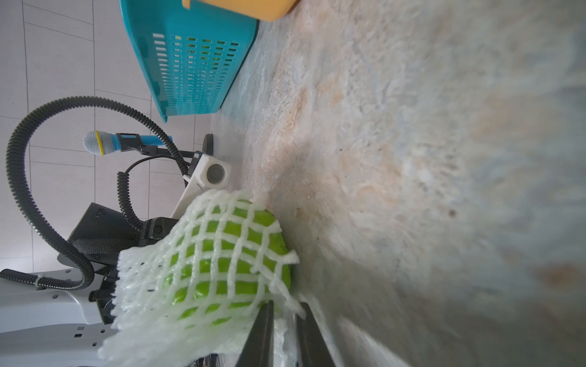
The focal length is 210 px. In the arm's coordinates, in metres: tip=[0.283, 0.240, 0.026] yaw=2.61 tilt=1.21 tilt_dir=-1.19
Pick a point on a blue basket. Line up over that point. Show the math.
Blue basket: at (192, 46)
Going straight down, the gripper lands at: (287, 311)
Gap right in the image ≈ -0.108 m
Gap up in the image ≈ 0.197 m
Image right, in the arm's axes = (cos(yaw), sin(yaw)) = (cos(2.61), sin(2.61)) = (-0.862, 0.507)
Image up, in the arm's axes = (-sin(yaw), cos(yaw)) = (-0.507, -0.862)
Move = gap right · image right + gap up · image up = -0.108 · (-0.862, 0.507) + 0.197 · (-0.507, -0.862) = (-0.007, -0.225) m
Target = tip + move = (0.283, 0.240) + (-0.007, -0.225) = (0.276, 0.015) m
Distance to move = √((-0.007)² + (-0.225)²) = 0.225 m
Lined up already (within 0.02 m)? 0.225 ≥ 0.02, so no
